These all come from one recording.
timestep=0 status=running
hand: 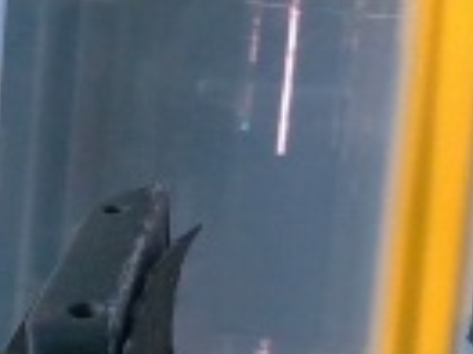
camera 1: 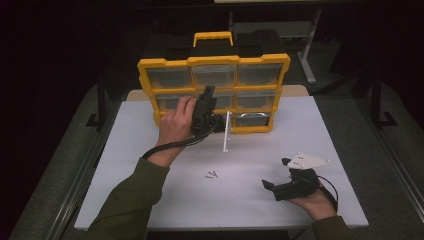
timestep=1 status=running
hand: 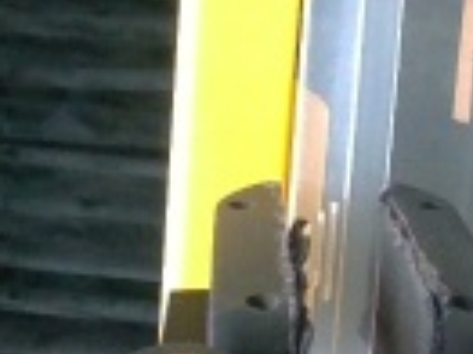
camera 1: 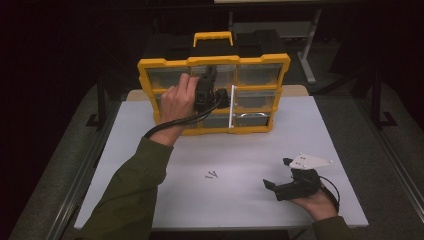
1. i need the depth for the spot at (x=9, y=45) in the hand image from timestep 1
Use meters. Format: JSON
{"result_m": 2.024}
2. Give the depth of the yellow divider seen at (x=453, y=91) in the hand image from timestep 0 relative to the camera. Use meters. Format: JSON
{"result_m": 0.143}
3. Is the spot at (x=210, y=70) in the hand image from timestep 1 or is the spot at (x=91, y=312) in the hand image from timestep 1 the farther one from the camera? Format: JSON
{"result": "spot at (x=91, y=312) in the hand image from timestep 1"}
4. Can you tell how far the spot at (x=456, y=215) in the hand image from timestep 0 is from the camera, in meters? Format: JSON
{"result_m": 0.143}
